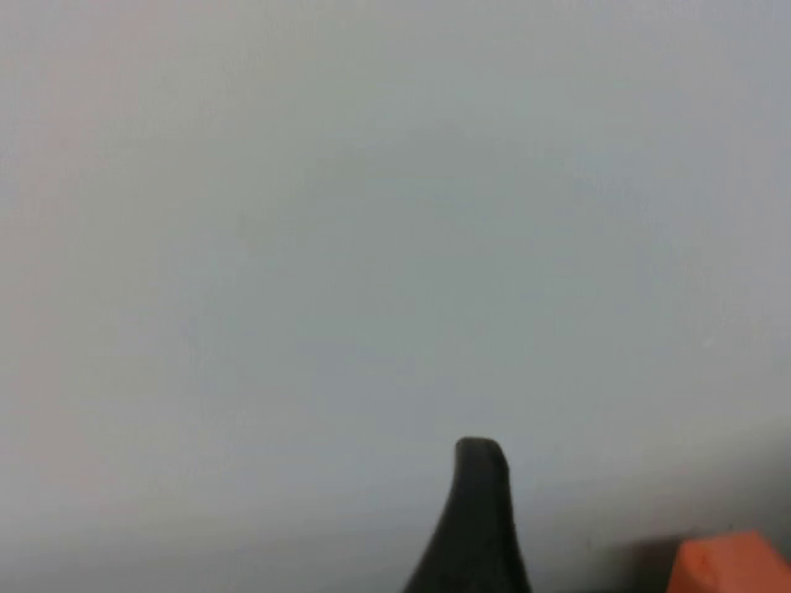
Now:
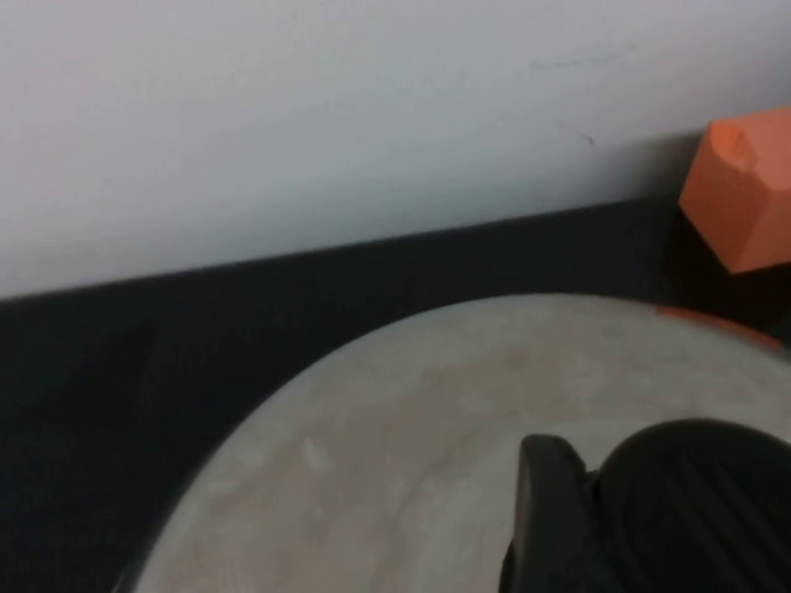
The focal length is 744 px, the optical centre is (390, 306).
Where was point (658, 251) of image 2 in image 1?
out of view
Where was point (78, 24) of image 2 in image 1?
[202, 440]
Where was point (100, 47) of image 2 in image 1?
[214, 455]
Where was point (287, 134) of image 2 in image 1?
[344, 516]
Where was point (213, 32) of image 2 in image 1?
[299, 445]
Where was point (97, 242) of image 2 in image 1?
out of view
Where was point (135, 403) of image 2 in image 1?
out of view
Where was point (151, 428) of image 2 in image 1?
out of view
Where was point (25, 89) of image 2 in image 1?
[149, 484]
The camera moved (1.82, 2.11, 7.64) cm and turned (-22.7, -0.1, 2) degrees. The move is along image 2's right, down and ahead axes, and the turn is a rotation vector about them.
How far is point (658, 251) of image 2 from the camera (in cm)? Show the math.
Match in image 1: out of view, so can't triangulate
Estimated depth ≈ 30.8 cm
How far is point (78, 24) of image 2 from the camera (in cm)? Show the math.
Match in image 1: (202, 440)
Lens distortion: small
Without the rotation = (202, 440) rotated by (22.7, 0.1, -2) degrees = (202, 148)
Disparity in x = 202 - 78 = 124 px
Pixels from centre = 202 - 390 = -188 px
Depth = (focal length · move right - pixels from centre · move ahead) / disparity = (744 · 1.82 - (-188) · 7.64) / 124 = (1354.08 - (-1436.32)) / 124 = 2790.4 / 124 = 22.5 cm
